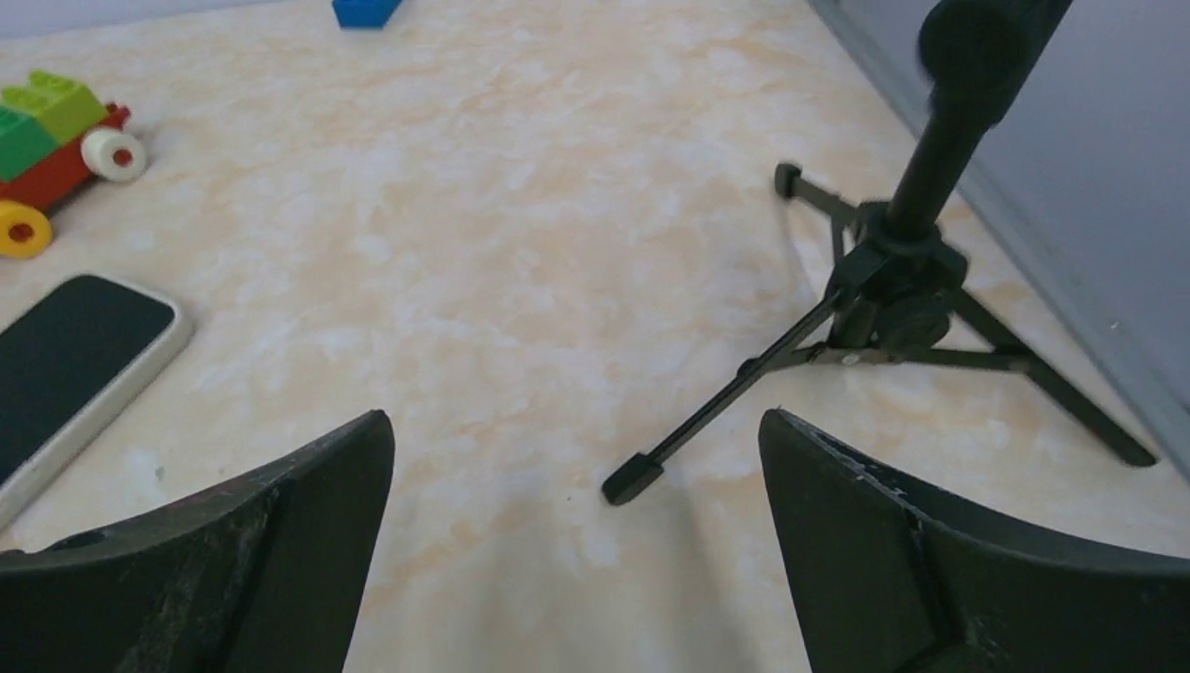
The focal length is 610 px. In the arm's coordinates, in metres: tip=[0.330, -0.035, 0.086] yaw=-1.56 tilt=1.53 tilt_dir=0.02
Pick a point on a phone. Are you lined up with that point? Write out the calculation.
Phone: at (101, 335)
Spot straight below the gripper: (599, 542)
Offset right in the image ≈ -0.219 m
Offset up in the image ≈ 0.088 m
Image right, in the arm's axes = (cos(yaw), sin(yaw)) = (cos(-1.56), sin(-1.56)) = (0.011, -1.000)
Image up, in the arm's axes = (-sin(yaw), cos(yaw)) = (1.000, 0.011)
Move = offset right × image right + offset up × image up = -0.219 × (0.011, -1.000) + 0.088 × (1.000, 0.011) = (0.086, 0.220) m
Goal = tip + move = (0.330, -0.035) + (0.086, 0.220) = (0.416, 0.185) m
Length of the move = √(0.086² + 0.220²) = 0.236 m
Lined up (within 0.02 m)? 0.236 ≥ 0.02, so no
